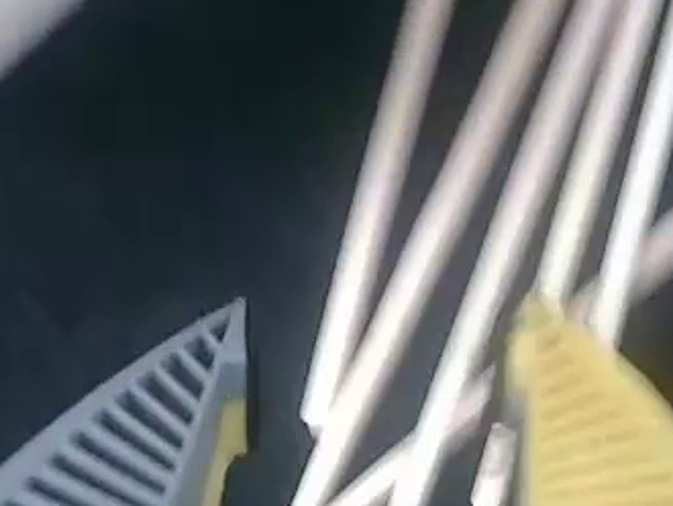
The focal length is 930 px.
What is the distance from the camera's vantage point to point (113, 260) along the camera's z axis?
189mm

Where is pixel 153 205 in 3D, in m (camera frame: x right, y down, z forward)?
(-0.037, -0.010, 0.188)

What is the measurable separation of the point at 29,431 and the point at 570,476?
0.13 m

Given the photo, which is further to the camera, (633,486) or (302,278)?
(302,278)

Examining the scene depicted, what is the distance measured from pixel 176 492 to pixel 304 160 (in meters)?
0.10

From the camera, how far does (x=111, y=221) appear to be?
0.619ft

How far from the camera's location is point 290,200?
0.19 metres

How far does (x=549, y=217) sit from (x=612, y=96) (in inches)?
1.05

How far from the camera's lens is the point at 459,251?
0.18 m

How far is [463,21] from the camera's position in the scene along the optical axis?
18.1cm

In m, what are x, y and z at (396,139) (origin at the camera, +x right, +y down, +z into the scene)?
(0.012, -0.023, 0.184)

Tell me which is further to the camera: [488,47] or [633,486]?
[488,47]

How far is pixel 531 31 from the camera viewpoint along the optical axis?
18.0cm

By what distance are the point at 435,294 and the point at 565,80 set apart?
50mm

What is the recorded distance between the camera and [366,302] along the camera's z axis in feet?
0.61

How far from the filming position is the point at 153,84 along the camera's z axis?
0.19 m

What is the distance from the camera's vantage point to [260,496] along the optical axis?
0.19m

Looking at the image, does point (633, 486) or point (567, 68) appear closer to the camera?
point (633, 486)

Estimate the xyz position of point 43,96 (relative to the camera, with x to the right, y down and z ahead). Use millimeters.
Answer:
(-59, -32, 188)

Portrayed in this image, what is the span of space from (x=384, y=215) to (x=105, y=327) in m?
0.06

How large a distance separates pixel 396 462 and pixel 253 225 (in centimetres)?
5.5
